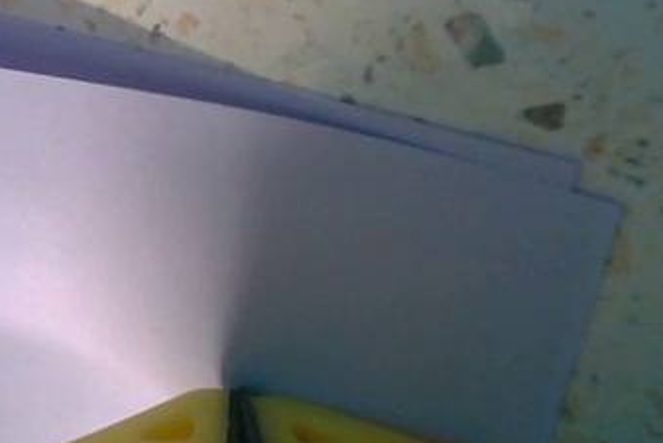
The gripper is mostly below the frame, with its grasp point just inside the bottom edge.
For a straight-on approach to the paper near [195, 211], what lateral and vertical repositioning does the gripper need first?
Translate 0.6 cm left and 3.1 cm up.
